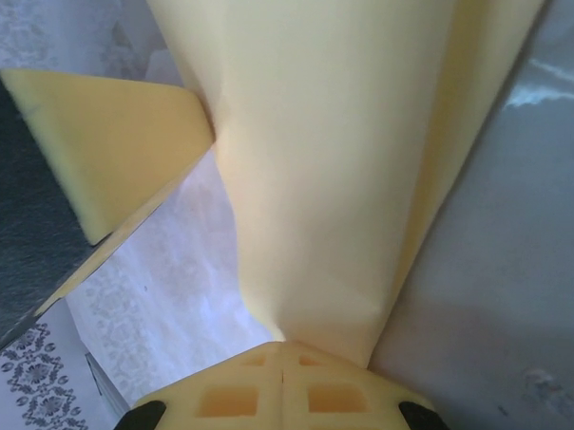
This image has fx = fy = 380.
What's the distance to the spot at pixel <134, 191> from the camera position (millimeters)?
65 millimeters
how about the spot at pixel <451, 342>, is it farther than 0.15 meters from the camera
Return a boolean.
false
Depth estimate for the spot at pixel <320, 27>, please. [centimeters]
6.1 centimeters
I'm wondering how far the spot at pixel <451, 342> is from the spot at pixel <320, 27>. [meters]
0.056 meters
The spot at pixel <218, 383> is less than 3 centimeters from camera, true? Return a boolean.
false
